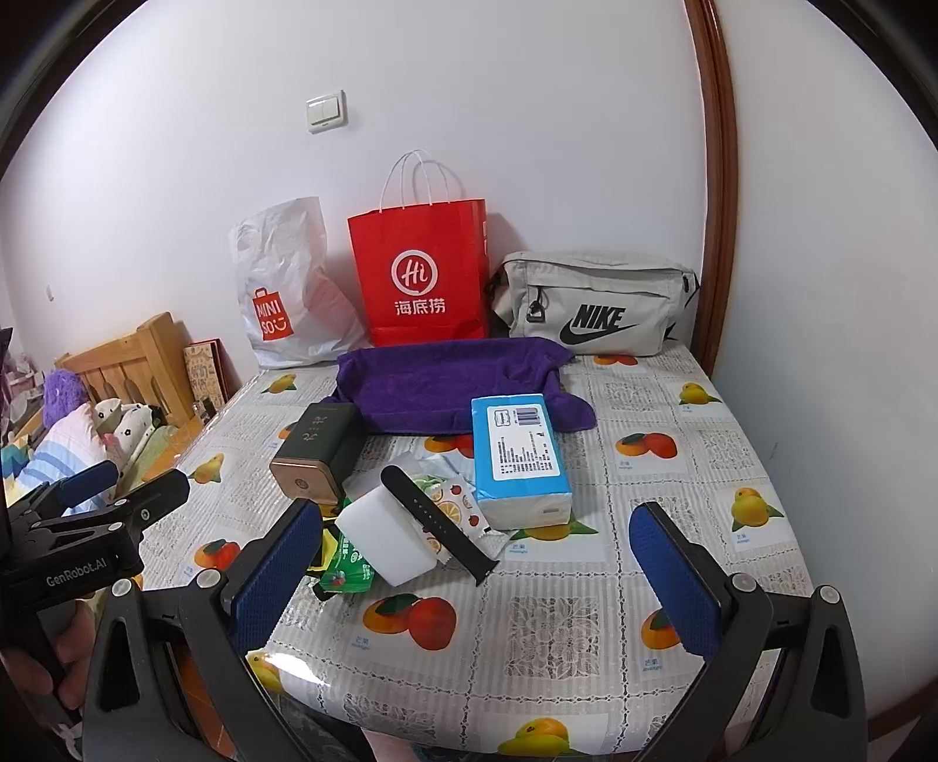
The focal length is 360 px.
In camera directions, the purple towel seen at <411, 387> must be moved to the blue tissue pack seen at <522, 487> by 6 inches to the right, 4 inches down and 10 inches back.
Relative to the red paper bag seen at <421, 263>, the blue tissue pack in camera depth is closer.
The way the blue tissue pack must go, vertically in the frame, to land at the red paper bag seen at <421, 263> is up.
